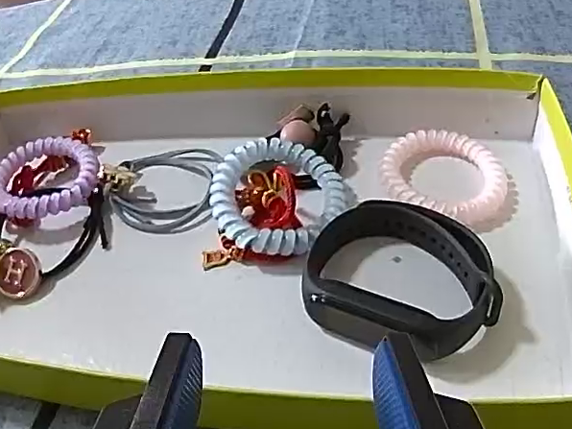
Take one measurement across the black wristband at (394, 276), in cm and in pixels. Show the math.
Actual size ~ 6.6 cm
Edges: (307, 256), (502, 301)
Apparent size = sqrt((502 - 307)**2 + (301 - 256)**2) = 200 px
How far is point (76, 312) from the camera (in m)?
0.208
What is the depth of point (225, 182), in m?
0.220
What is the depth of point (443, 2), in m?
0.344
